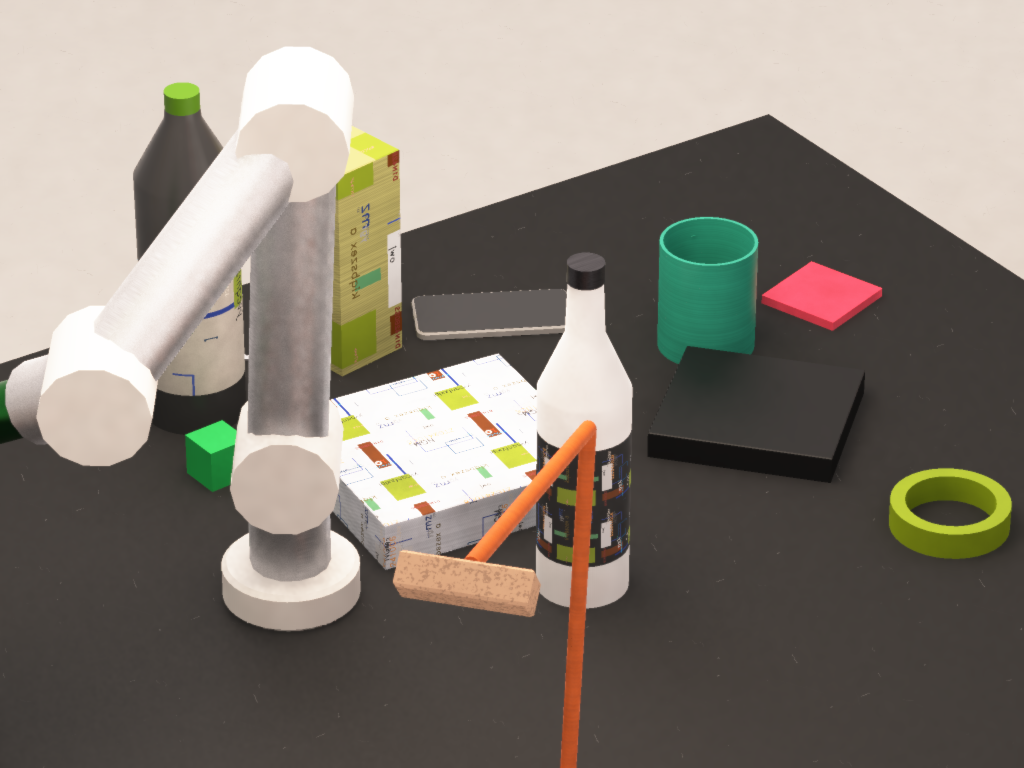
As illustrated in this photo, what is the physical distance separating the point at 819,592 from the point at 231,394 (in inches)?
21.81

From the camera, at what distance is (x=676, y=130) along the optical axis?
18.780 feet

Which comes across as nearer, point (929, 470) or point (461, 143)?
point (929, 470)

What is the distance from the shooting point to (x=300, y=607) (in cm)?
336.4

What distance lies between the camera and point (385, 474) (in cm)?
349.6

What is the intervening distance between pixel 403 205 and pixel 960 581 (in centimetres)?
220.0

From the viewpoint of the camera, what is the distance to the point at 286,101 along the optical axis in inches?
123.61

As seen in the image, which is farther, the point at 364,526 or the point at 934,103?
the point at 934,103

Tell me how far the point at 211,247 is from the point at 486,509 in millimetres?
438

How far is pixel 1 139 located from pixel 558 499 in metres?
2.487

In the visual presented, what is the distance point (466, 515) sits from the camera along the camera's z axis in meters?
3.468

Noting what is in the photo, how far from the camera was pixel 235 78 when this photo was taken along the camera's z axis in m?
5.853

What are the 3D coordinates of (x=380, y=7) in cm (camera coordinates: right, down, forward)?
(-18.8, -53.9, 604.1)

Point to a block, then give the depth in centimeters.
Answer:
(211, 455), 353.5 centimeters

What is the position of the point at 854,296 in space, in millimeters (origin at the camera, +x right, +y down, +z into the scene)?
(310, -79, 3816)

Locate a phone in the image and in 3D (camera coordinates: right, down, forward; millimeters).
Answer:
(490, 314), at (-19, -62, 3789)

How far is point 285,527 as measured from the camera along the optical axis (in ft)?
10.941

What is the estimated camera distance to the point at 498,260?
3.888 m
